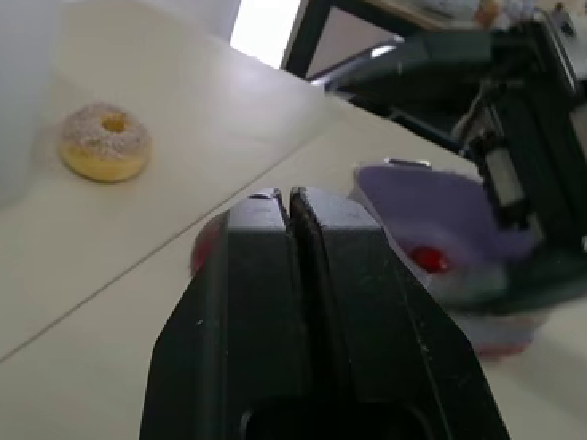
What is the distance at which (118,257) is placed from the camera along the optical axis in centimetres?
43.0

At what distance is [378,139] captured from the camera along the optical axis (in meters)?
0.739

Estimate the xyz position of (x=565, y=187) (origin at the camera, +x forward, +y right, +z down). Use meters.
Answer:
(0.198, 0.082, -0.010)

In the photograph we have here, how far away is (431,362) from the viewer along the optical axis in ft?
0.211

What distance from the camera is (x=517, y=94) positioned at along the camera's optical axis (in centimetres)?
20.3

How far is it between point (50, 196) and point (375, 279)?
42.7 centimetres

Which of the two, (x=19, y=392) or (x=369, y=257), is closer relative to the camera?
(x=369, y=257)

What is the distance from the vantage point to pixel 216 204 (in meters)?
0.517

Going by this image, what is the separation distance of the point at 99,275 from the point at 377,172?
23.1 centimetres

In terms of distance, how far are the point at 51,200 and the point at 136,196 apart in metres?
0.066

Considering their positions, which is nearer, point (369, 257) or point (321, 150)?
point (369, 257)

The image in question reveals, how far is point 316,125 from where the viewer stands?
2.342 ft

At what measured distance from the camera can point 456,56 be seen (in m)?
0.188

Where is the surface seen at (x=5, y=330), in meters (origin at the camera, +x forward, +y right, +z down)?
(0.350, -0.164, 0.063)

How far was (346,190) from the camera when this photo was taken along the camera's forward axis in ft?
2.007

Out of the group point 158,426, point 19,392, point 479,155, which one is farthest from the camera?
point 19,392

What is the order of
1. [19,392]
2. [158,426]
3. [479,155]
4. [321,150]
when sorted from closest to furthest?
[158,426] < [479,155] < [19,392] < [321,150]

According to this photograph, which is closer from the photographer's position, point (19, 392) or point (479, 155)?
point (479, 155)

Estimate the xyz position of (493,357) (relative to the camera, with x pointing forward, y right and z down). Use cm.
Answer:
(47.6, 14.2, 9.8)

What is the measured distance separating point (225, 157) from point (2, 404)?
1.057 ft

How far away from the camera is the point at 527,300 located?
193mm

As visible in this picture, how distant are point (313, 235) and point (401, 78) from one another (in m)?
0.114

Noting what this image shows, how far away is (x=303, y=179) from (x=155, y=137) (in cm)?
14.5
